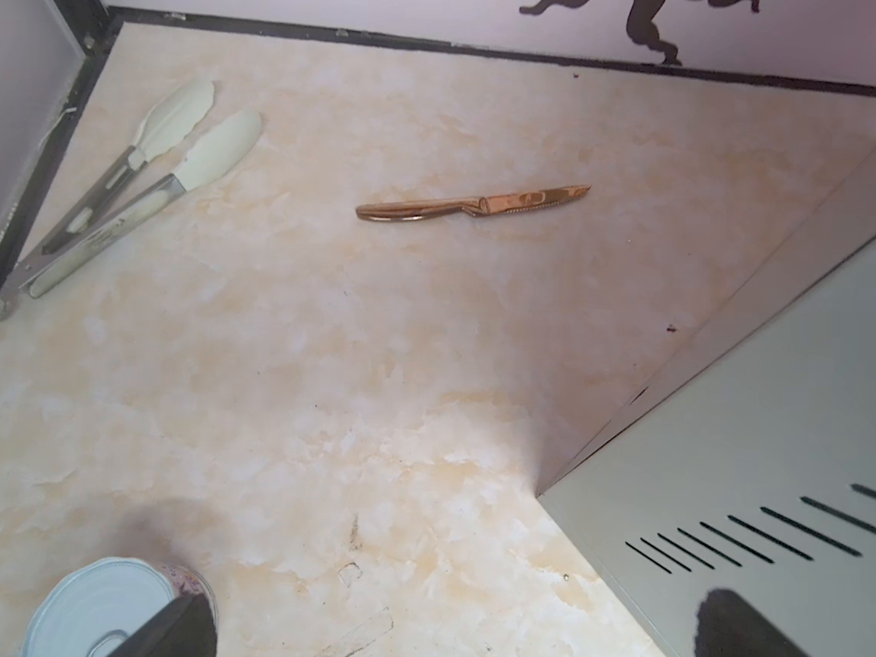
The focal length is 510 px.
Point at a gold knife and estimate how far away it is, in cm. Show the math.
Location: (479, 207)
Opposite edges: (357, 216), (582, 196)
Size in pixels = sqrt((582 - 357)^2 + (216 - 196)^2) = 226 px
Real size ≈ 20.5 cm
Depth = focal length * real size / size in pixels = 510 * 20.5 / 226 = 46.3 cm
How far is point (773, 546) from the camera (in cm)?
18.0
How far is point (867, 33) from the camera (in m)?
0.568
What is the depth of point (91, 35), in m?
0.546
